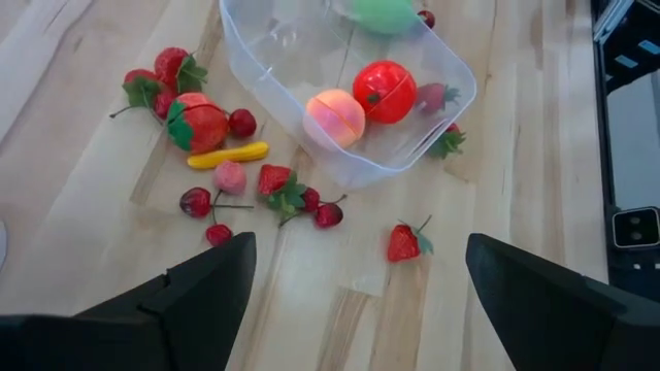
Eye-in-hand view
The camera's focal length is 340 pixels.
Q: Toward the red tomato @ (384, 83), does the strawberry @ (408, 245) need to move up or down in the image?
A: up
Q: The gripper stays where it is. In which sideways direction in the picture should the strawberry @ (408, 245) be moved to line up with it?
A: left
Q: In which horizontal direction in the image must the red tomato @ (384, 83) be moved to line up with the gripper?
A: left
